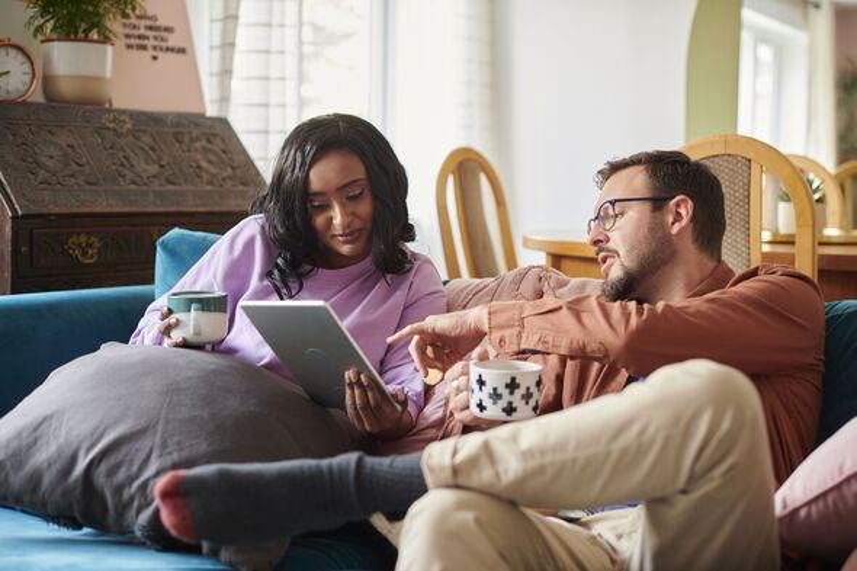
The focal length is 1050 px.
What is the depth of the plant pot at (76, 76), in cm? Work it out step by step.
Edge pixels: (41, 72), (111, 72)
Actual size ≈ 19.5 cm
Size in the image = 111 - 41 = 70 px
Depth = focal length * actual size / size in the image = 1050 * 19.5 / 70 = 292.5 cm
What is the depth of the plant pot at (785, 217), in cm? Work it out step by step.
Edge pixels: (786, 201), (786, 234)
Actual size ≈ 11.1 cm
Size in the image = 234 - 201 = 33 px
Depth = focal length * actual size / size in the image = 1050 * 11.1 / 33 = 353.2 cm
